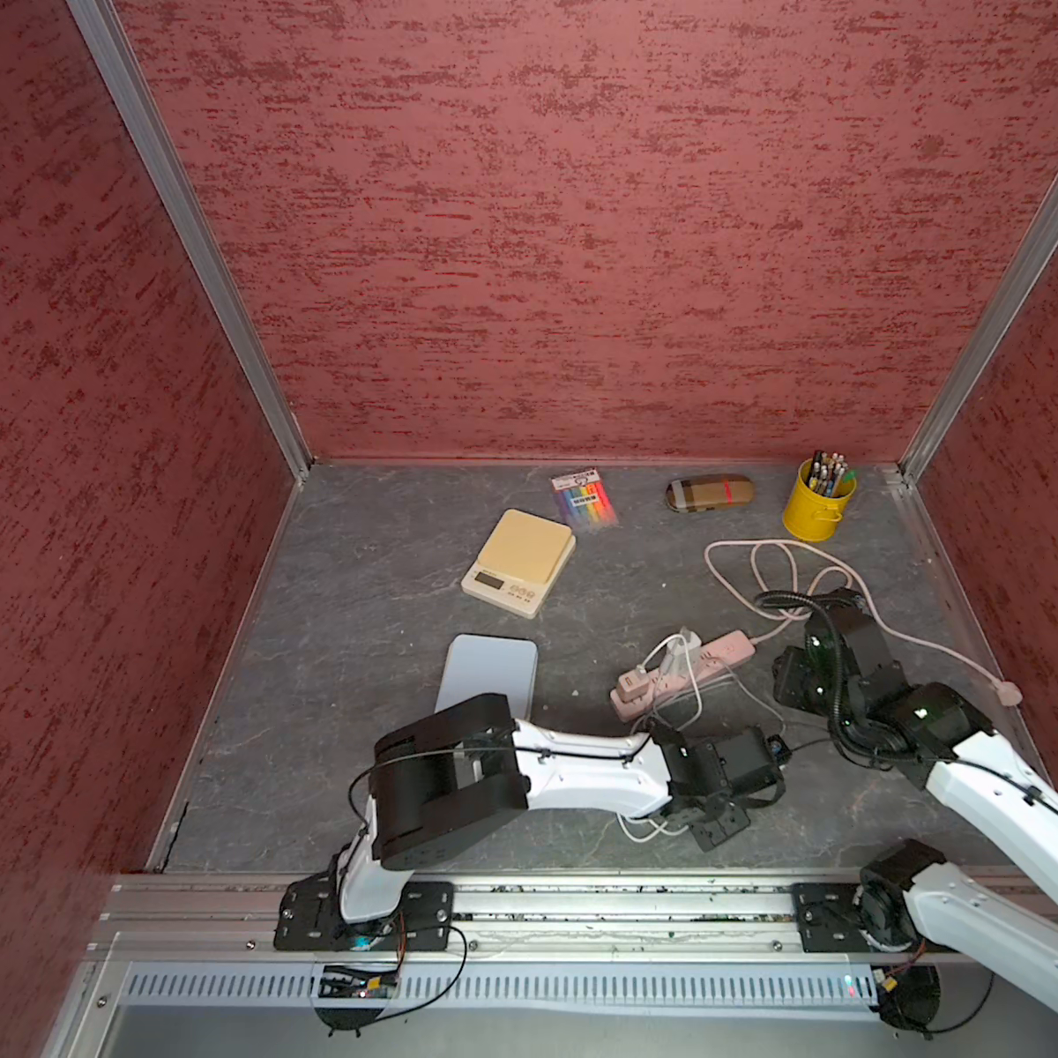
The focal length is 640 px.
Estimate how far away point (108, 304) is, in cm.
76.0
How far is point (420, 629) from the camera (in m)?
1.007
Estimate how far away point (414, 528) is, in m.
1.137
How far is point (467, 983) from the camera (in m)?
0.717
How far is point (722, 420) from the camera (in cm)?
118.2
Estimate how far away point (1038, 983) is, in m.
0.516
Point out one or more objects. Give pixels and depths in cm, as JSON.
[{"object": "colourful highlighter pack", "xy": [584, 499], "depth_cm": 115.7}, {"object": "aluminium front rail", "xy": [495, 916], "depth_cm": 76.7}, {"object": "brown pencil case", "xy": [689, 493], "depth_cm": 114.8}, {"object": "yellow pen cup", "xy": [823, 482], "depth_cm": 100.1}]
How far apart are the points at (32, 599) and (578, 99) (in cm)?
82.9
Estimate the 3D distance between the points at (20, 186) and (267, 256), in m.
0.332
